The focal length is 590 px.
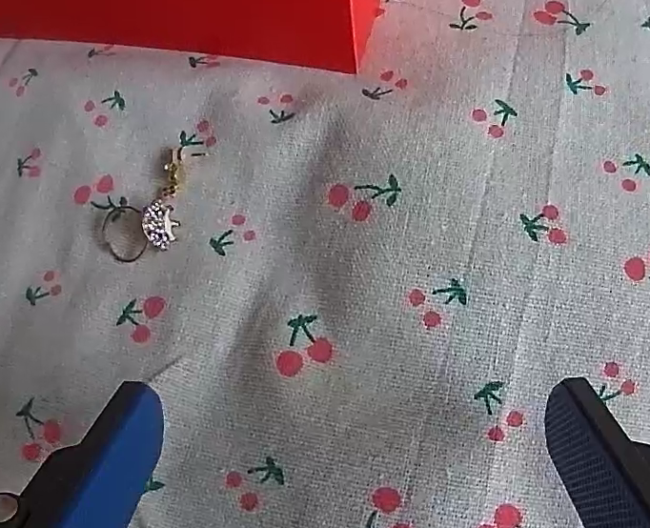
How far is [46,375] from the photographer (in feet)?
0.47

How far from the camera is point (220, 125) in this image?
164 mm

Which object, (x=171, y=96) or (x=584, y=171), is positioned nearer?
(x=584, y=171)

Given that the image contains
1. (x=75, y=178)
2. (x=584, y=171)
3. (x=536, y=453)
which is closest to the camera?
(x=536, y=453)

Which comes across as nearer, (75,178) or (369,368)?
(369,368)

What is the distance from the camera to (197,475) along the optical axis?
0.13 metres

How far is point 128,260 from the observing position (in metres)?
0.15

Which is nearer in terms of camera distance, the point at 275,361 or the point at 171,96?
the point at 275,361

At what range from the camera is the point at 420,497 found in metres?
0.12

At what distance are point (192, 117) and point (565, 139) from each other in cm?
10.7

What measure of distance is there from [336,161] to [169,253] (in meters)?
0.05

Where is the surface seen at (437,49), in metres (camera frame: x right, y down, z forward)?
(0.033, -0.064, 0.164)

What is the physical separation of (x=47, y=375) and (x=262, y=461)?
6.4 cm

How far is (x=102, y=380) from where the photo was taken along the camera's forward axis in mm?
141

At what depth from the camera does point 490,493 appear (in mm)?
120

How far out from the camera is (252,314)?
0.14 metres

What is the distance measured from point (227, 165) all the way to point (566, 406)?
108 mm

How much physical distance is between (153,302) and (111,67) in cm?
8.2

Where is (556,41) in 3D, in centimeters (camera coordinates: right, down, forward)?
(7.0, -6.7, 15.9)

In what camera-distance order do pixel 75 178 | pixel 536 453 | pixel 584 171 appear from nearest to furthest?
pixel 536 453 → pixel 584 171 → pixel 75 178

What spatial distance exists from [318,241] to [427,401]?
0.159ft

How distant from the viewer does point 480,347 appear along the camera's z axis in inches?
5.29

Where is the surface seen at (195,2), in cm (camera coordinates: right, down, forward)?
(-3.8, -7.4, 15.3)
